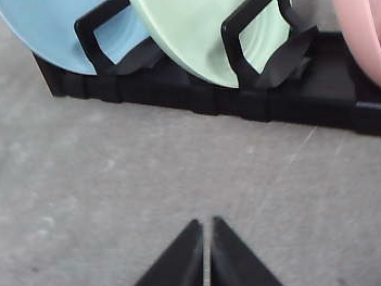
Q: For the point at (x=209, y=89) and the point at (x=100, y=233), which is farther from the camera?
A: the point at (x=209, y=89)
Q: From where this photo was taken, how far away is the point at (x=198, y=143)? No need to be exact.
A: about 0.37 meters
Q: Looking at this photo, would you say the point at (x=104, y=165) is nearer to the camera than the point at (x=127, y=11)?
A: yes
